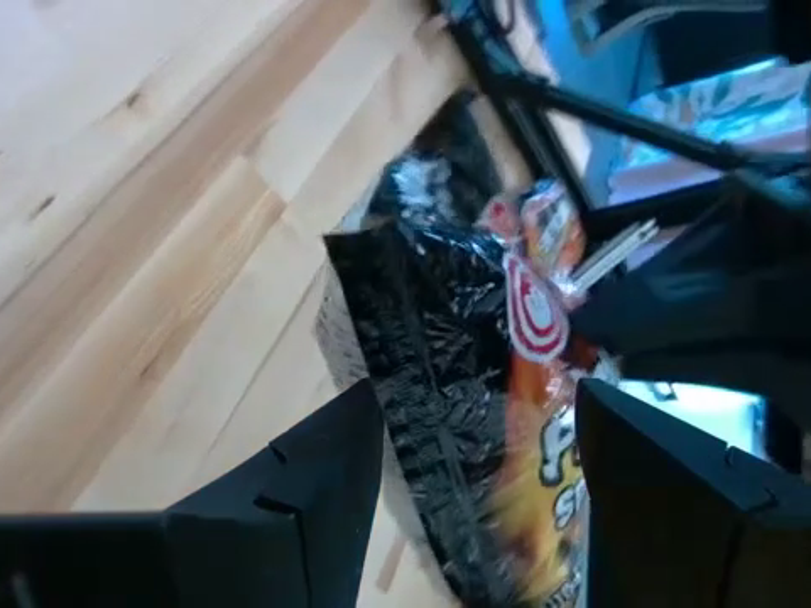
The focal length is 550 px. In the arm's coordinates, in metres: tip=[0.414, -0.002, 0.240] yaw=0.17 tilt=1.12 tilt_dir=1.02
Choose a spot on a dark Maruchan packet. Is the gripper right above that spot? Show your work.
Dark Maruchan packet: pixel (478, 362)
Spot straight below the gripper: (429, 412)
Gap right in the image ≈ 0.005 m
Gap up in the image ≈ 0.010 m
Image right, in the arm's axes = (cos(yaw), sin(yaw)) = (cos(0.17), sin(0.17)) = (0.986, 0.169)
Image up, in the arm's axes = (-sin(yaw), cos(yaw)) = (-0.169, 0.986)
Move = gap right × image right + gap up × image up = 0.005 × (0.986, 0.169) + 0.010 × (-0.169, 0.986) = (0.003, 0.011) m
New position = tip + move = (0.414, -0.002) + (0.003, 0.011) = (0.417, 0.009) m
Length of the move = √(0.003² + 0.011²) = 0.011 m
Lined up (within 0.02 m)? 0.011 < 0.02, so yes
